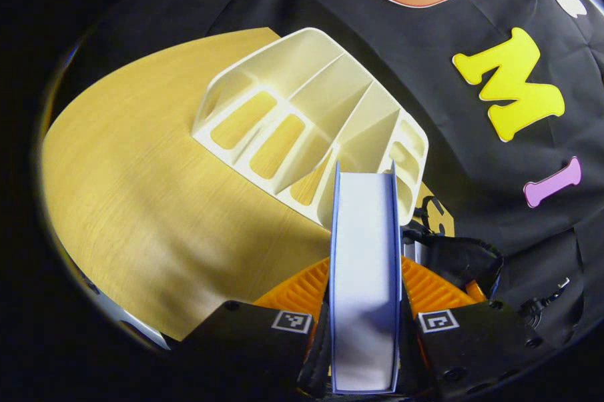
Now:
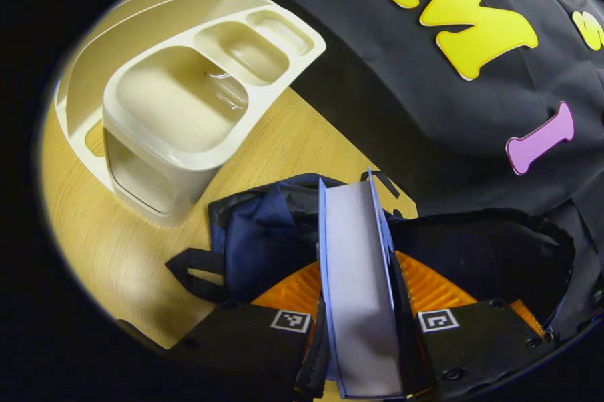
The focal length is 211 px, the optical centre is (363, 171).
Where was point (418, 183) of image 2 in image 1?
[459, 206]
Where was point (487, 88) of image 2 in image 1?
[518, 146]
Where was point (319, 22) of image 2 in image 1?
[407, 92]
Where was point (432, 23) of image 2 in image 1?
[487, 98]
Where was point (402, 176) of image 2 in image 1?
[448, 200]
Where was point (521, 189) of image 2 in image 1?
[535, 216]
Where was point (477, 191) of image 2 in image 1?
[501, 215]
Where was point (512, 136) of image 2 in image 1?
[529, 181]
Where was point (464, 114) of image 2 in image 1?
[498, 164]
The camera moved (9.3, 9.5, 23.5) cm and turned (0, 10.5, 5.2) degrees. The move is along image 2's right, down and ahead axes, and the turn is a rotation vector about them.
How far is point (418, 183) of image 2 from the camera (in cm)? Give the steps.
Same point in image 1: (459, 206)
Lens distortion: too large to triangulate
Depth by eye: about 63.0 cm
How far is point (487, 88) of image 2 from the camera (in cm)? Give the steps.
Same point in image 1: (518, 146)
Lens distortion: too large to triangulate
Depth by eye: about 40.5 cm
